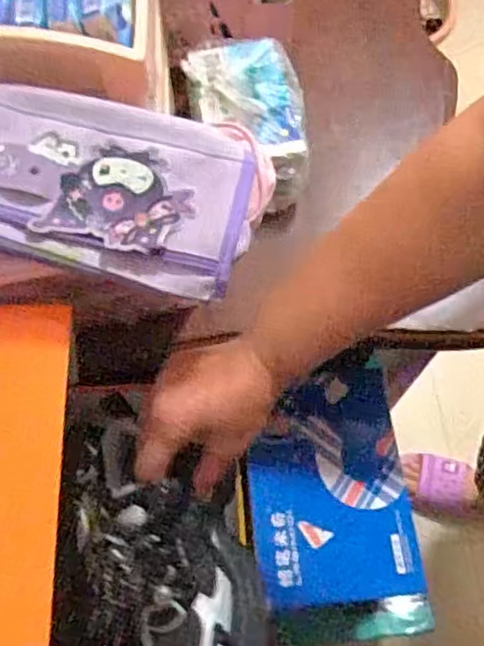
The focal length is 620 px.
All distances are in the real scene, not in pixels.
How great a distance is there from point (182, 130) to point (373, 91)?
396mm

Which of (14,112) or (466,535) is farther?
(466,535)

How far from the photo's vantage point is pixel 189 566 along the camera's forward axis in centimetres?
43.5

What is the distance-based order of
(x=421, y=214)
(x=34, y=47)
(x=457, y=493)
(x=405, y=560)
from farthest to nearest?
(x=457, y=493), (x=405, y=560), (x=34, y=47), (x=421, y=214)

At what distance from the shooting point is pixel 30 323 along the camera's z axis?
41.0 cm

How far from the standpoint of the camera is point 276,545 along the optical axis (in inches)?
26.41

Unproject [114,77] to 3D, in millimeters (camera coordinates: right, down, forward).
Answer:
(-92, -178, 434)

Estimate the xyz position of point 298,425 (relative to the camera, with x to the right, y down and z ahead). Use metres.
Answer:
(0.063, 0.114, 0.712)

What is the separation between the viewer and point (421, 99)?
0.704 meters

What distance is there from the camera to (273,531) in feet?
2.215

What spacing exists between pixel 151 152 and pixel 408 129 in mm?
407

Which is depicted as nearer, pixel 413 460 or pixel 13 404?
pixel 13 404

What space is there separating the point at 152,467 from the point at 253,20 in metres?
0.513

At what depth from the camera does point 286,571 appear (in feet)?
2.176

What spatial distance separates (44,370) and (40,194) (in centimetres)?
11.4

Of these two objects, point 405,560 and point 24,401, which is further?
point 405,560

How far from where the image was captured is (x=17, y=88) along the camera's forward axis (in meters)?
0.399

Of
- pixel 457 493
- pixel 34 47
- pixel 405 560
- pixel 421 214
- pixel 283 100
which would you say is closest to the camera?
pixel 421 214

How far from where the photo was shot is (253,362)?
0.420m

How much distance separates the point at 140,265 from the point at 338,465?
414 millimetres

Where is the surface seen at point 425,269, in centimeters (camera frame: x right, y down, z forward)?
(11.3, -3.4, 38.4)

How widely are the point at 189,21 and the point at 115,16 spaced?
0.265m

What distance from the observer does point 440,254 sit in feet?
1.236
